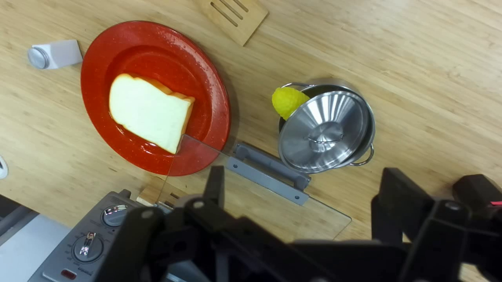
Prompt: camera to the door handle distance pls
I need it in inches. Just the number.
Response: 16.6

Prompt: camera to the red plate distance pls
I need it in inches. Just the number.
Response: 17.2

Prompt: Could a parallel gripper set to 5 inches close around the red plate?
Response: no

